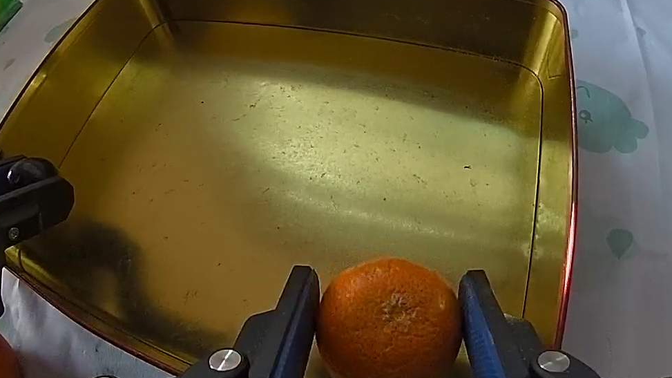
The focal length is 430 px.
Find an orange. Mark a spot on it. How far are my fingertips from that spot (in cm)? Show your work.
Where the fingertips would meet: pixel (391, 289), depth ≈ 12.9 cm
Orange: pixel (388, 315), depth ≈ 10.0 cm
Forward = object depth - fingertip depth = 10.0 - 12.9 = -2.9 cm
Right of the fingertips ≈ -0.1 cm
Down from the fingertips ≈ -0.1 cm
Total distance = √(forward² + right² + down²) = √((-2.9)² + (-0.1)² + (-0.1)²) = 2.9 cm
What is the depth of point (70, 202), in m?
0.142
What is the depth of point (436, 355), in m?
0.099
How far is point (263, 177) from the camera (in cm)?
17.6
